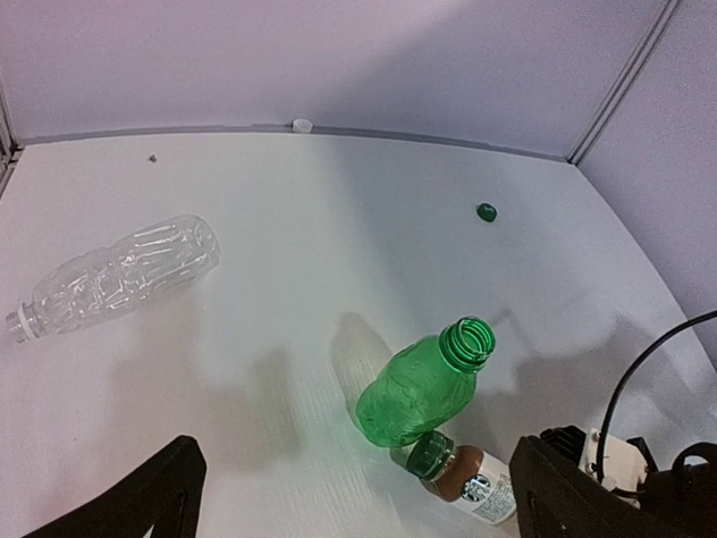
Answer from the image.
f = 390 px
### quick q: point (522,369) farther from cam than point (583,437)?
yes

### What's farther from the viewpoint: point (379,103) or point (202,182)?
point (379,103)

### Measure point (583,437) to point (379,103), straight line. Give it in inches.
22

### how far point (522,369) from point (47,434)
Give it in inches.
19

### Please tell me the depth of point (448,268) as seen from the camera. Give it in inches.
18

### Please tell me whether point (47,434) or point (163,187) is farther from the camera.
point (163,187)

### Give me the direct distance from point (202,182) to point (163,187). Give it in inches.
2

